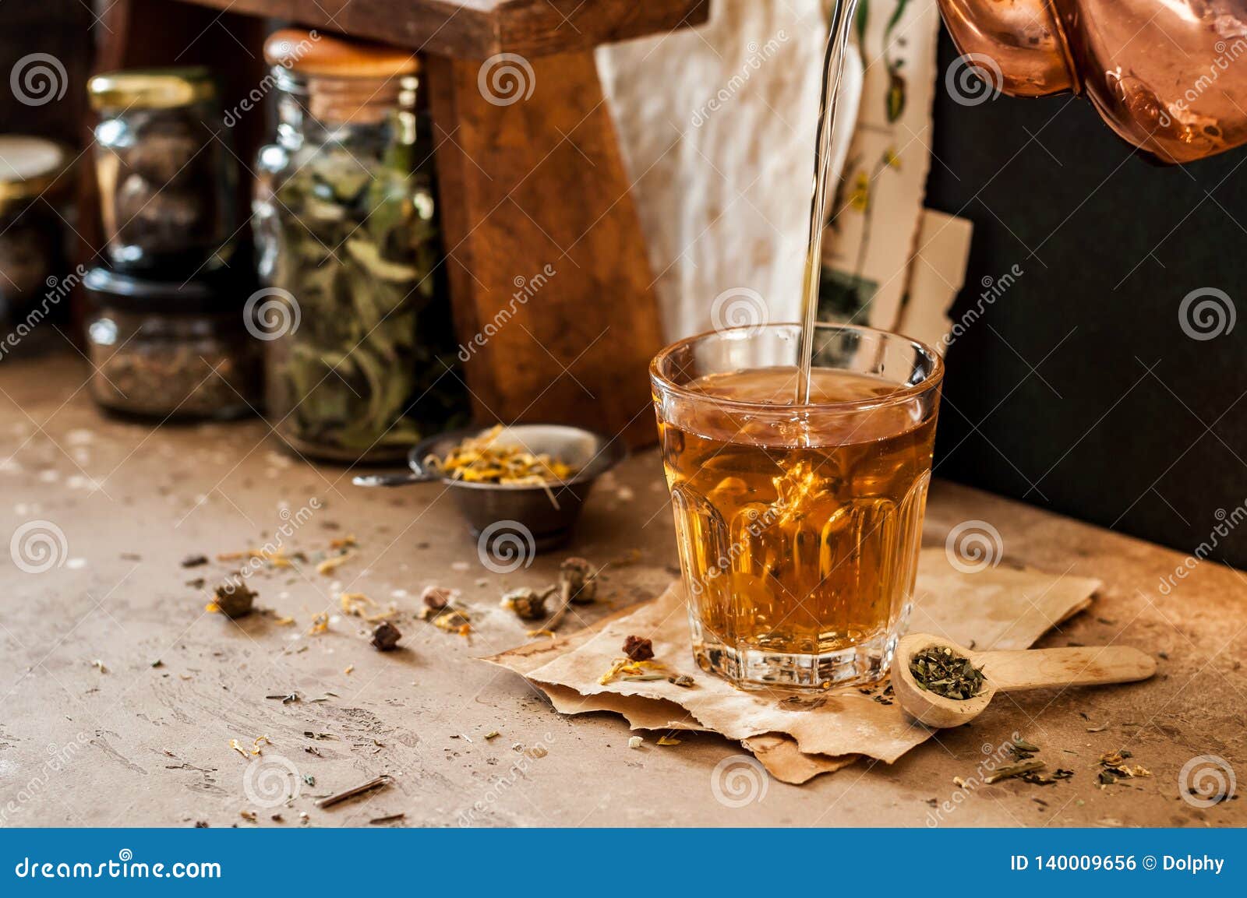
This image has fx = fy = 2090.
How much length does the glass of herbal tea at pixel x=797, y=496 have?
0.105m
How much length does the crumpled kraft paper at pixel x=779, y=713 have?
0.176m
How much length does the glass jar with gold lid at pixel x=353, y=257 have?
0.154m
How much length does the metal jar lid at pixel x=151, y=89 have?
0.050m
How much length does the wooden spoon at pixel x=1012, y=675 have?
0.077m
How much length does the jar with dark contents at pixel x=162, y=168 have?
0.080m
